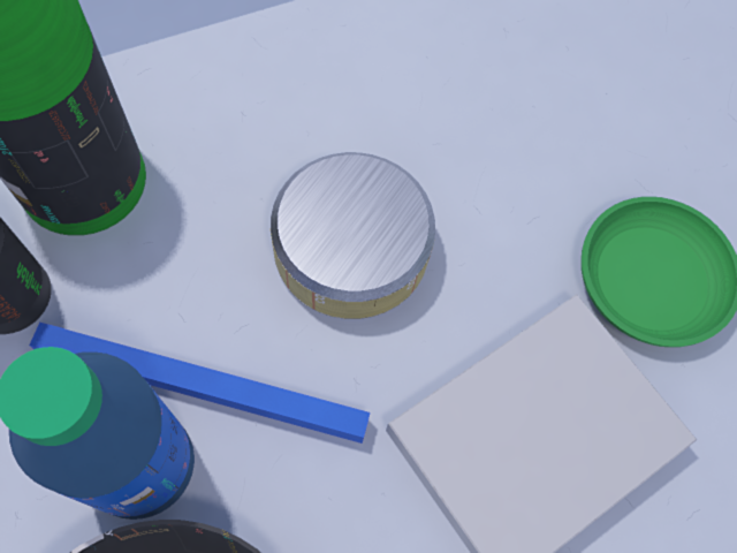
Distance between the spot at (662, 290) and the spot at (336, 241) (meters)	0.18
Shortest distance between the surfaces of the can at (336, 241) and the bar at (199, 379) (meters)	0.05
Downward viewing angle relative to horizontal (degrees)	68
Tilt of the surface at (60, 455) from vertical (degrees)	25
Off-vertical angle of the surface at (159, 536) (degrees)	17
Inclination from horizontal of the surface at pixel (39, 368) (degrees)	0
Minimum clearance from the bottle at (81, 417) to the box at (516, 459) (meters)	0.09
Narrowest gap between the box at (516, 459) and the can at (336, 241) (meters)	0.05
